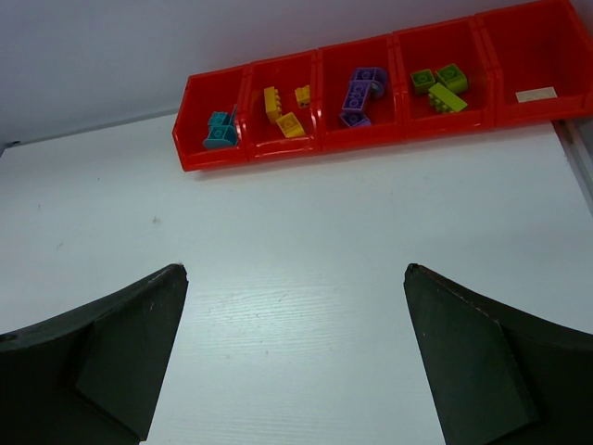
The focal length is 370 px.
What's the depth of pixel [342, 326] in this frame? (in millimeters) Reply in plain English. Pixel [342, 326] lies at roughly 444 mm from the camera.
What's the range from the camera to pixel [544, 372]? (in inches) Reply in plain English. Relative to the camera, pixel [544, 372] sits at a depth of 2.6 in.
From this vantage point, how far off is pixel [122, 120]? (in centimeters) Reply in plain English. The depth of pixel [122, 120] is 80.9 cm.
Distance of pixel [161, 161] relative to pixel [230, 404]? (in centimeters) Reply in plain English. Straight-line distance, pixel [230, 404] to pixel [161, 161]: 44.8 cm.
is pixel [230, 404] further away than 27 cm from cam Yep
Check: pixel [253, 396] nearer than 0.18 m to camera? Nope
